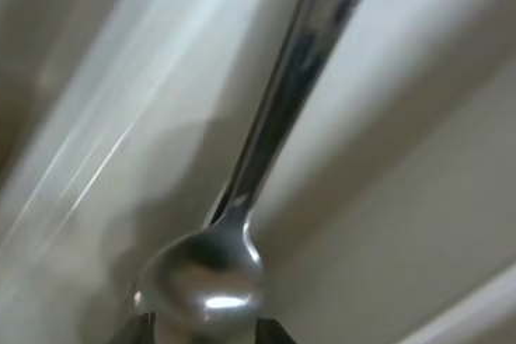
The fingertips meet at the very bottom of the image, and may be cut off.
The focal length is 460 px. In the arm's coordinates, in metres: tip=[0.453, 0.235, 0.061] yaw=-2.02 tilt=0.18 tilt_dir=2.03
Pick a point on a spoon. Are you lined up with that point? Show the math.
Spoon: pixel (201, 277)
Where the gripper would land: (221, 177)
Offset right in the image ≈ -0.003 m
Offset up in the image ≈ -0.025 m
Image right, in the arm's axes = (cos(yaw), sin(yaw)) = (cos(-2.02), sin(-2.02)) = (-0.434, -0.901)
Image up, in the arm's axes = (-sin(yaw), cos(yaw)) = (0.901, -0.434)
Move = offset right * image right + offset up * image up = -0.003 * (-0.434, -0.901) + (-0.025) * (0.901, -0.434) = (-0.021, 0.014) m
Target = tip + move = (0.453, 0.235) + (-0.021, 0.014) = (0.432, 0.249) m
Distance to move = sqrt((-0.021)^2 + 0.014^2) = 0.025 m
Lined up (within 0.02 m)? 0.025 >= 0.02, so no
